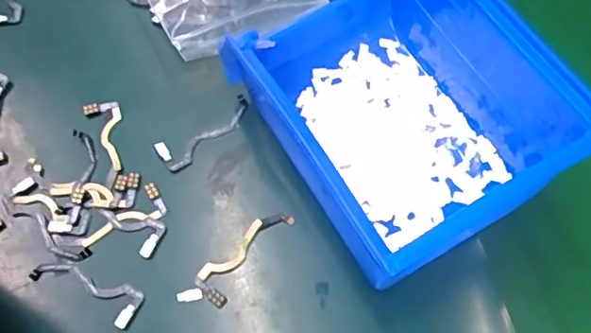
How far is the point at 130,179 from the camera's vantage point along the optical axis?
291mm

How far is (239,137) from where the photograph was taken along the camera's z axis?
30.3cm

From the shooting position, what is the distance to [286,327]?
0.862 feet

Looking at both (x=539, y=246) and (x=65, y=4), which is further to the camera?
(x=65, y=4)

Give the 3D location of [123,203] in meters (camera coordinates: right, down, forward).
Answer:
(-0.084, 0.018, 0.288)

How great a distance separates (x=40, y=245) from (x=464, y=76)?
0.227 m

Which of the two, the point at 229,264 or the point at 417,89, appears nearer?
the point at 229,264

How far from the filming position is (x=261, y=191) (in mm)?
288

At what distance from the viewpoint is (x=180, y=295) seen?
26.9 cm

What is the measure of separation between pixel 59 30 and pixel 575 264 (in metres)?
0.304

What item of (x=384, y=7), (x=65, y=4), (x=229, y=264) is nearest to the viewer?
(x=229, y=264)

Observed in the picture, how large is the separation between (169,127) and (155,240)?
0.202 feet

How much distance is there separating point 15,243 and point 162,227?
0.232ft

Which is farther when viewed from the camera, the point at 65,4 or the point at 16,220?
the point at 65,4

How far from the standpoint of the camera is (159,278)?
0.895ft

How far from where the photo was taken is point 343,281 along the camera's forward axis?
27.0 cm

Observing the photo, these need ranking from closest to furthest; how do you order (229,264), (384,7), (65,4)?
(229,264) < (384,7) < (65,4)

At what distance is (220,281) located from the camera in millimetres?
272

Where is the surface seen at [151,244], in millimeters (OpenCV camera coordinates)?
(-68, 37, 278)

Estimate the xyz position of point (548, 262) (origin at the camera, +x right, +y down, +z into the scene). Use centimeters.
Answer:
(12.0, 4.5, 28.0)

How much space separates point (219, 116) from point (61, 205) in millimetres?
89

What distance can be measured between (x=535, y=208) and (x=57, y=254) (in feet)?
0.758

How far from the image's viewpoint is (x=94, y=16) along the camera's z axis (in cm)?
34.1
